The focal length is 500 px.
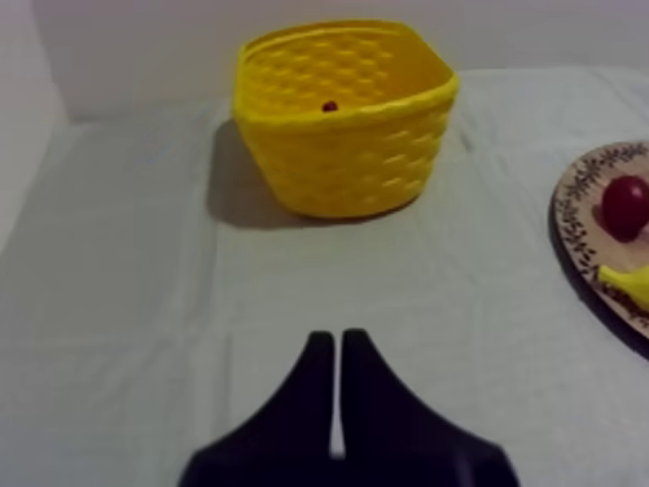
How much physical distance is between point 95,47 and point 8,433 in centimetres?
51.0

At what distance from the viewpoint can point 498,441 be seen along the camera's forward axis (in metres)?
0.274

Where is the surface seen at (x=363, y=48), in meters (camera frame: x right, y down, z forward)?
(0.045, -0.224, 0.545)

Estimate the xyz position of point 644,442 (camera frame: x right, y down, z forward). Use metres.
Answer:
(0.205, 0.127, 0.254)

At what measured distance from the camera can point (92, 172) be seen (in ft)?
1.841

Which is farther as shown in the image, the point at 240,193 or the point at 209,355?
the point at 240,193

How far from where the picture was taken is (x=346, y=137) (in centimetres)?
37.3

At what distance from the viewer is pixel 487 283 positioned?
0.374 metres

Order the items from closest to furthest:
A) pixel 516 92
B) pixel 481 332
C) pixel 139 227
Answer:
pixel 481 332 → pixel 139 227 → pixel 516 92

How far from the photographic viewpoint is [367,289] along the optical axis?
15.07 inches

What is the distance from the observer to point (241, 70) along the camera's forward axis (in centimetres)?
45.8

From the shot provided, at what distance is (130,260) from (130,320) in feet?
0.244

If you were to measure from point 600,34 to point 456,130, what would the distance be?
345mm

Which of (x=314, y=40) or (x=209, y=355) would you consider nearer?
(x=209, y=355)

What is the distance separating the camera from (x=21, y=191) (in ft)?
1.751

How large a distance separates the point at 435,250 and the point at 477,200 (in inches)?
3.15

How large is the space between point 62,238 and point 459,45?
56.2 centimetres

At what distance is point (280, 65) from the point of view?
0.539 metres

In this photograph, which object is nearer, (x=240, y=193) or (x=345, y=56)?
(x=240, y=193)

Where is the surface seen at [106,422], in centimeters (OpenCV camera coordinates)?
(-15.1, 12.5, 30.9)

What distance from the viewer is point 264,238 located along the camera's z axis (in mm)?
437

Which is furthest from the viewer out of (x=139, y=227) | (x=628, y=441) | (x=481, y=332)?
(x=139, y=227)

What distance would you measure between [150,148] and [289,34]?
0.716 ft
